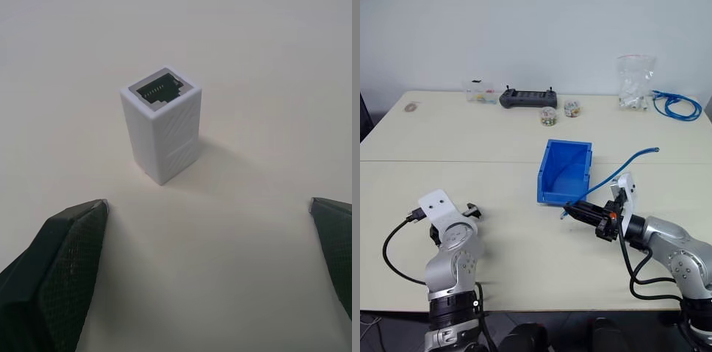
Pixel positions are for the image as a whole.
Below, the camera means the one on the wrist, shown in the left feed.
the ungrasped white coupler near x=162, y=124 actual length	3.7 cm
the ungrasped white coupler near x=162, y=124 width across	2.4 cm
range to the ungrasped white coupler near x=162, y=124	8.9 cm
